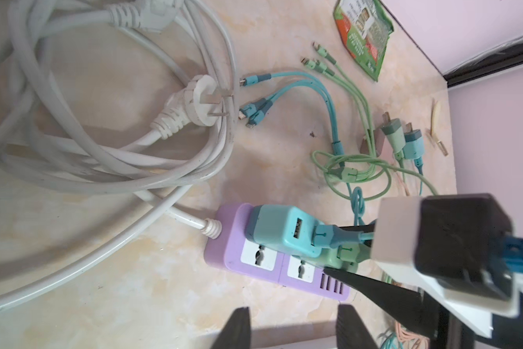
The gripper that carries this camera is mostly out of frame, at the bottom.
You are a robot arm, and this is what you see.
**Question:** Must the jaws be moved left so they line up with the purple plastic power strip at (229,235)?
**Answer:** yes

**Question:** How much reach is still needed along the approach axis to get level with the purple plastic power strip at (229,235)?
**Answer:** About 9.2 centimetres, forward only.

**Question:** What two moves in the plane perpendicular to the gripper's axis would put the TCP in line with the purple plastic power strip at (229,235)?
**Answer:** You'd move 4.4 centimetres to the left and 3.6 centimetres down.

